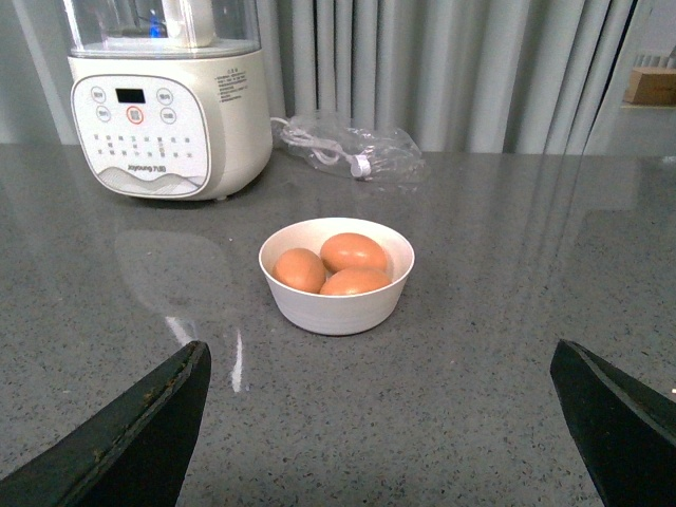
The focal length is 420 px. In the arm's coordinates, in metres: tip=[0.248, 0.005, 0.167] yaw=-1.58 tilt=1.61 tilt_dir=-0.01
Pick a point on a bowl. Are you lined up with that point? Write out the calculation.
Bowl: pixel (336, 306)
Where the gripper would land if lowered straight down: below the picture
Error right in the picture ≈ -0.013 m
Error up in the picture ≈ 0.158 m
Picture right, in the arm's axes = (cos(yaw), sin(yaw)) = (cos(-1.58), sin(-1.58)) = (-0.009, -1.000)
Picture up, in the arm's axes = (-sin(yaw), cos(yaw)) = (1.000, -0.009)
Move = error right * picture right + error up * picture up = -0.013 * (-0.009, -1.000) + 0.158 * (1.000, -0.009) = (0.158, 0.012) m
New position = tip + move = (0.248, 0.005) + (0.158, 0.012) = (0.406, 0.017) m
Distance to move = sqrt(0.158^2 + 0.012^2) = 0.158 m
Lined up (within 0.02 m)? 0.158 >= 0.02, so no
